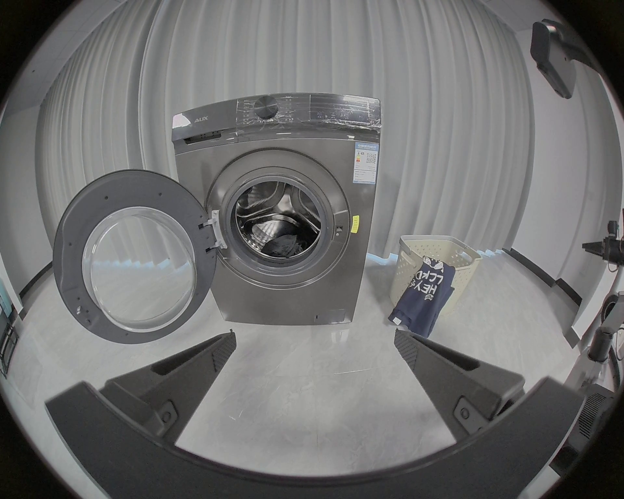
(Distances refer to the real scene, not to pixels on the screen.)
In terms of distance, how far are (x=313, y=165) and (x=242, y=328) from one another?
2.369ft

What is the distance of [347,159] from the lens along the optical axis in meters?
0.408

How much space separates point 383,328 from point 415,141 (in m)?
1.099

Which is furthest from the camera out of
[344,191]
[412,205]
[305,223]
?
[412,205]

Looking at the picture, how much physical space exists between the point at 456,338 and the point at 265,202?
1.119 m

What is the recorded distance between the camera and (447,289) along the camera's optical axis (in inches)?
21.34

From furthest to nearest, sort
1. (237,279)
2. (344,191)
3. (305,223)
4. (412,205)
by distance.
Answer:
(412,205)
(305,223)
(237,279)
(344,191)

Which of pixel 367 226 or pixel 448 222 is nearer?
pixel 367 226

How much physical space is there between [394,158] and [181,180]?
1093mm

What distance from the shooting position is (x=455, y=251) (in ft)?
2.435

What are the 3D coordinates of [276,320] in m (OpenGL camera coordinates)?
(-0.156, -0.314, -0.691)

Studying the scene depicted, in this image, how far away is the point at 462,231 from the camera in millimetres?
1143

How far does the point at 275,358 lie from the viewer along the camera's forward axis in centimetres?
57.7

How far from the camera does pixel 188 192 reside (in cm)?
38.2

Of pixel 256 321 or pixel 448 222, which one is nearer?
pixel 256 321

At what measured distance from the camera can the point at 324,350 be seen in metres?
0.614

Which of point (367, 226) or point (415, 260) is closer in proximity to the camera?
point (367, 226)

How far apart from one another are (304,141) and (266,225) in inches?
19.51

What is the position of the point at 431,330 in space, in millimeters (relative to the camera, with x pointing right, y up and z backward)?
(497, -342, -569)

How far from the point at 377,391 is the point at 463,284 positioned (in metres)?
0.617

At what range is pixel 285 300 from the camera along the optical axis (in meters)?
0.632

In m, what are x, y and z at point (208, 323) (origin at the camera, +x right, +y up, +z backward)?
(-0.502, -0.360, -0.696)

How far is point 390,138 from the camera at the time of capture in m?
0.862
